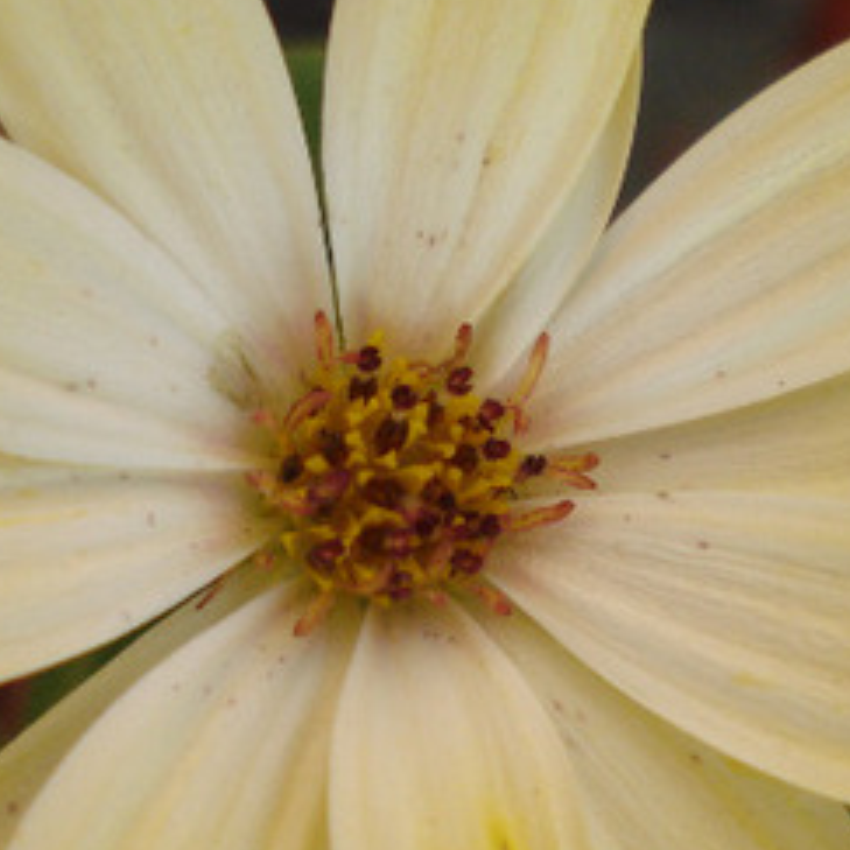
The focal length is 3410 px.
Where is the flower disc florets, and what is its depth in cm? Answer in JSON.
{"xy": [407, 470], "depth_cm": 13.4}
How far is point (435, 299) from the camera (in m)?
0.132
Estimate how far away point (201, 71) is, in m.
0.122
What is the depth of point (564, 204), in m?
0.128
